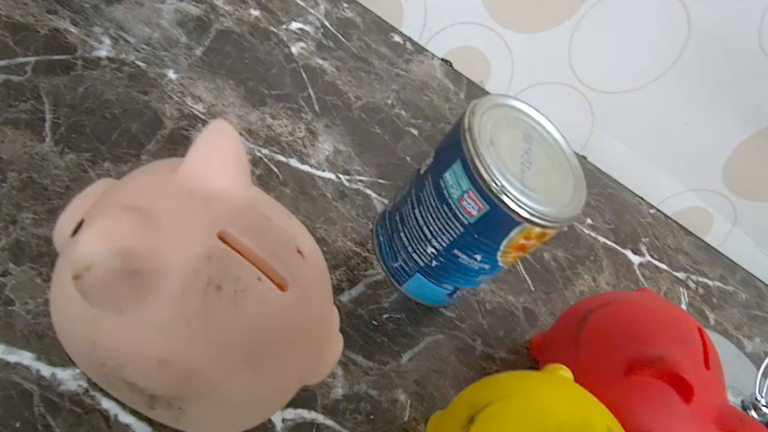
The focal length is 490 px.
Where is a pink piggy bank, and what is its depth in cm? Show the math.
Location: (185, 289)
Edge pixels: (83, 371), (296, 218)
Size in pixels = √((296 − 83)² + (371 − 218)²) = 262 px
Physical size ≈ 9.7 cm
Depth = focal length × physical size ÷ size in pixels = 490 × 9.7 ÷ 262 = 18.1 cm
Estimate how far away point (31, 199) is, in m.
0.26
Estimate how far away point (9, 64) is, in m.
0.29
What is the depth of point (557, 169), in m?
0.29
